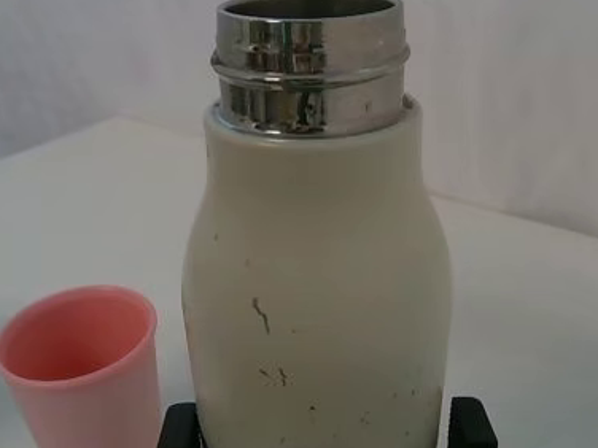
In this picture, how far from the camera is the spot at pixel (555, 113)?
around 45.0 cm
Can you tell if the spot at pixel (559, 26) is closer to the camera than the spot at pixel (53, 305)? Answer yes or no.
no
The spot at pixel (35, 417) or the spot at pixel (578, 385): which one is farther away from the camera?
the spot at pixel (578, 385)
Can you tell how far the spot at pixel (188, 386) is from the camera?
around 35.1 cm
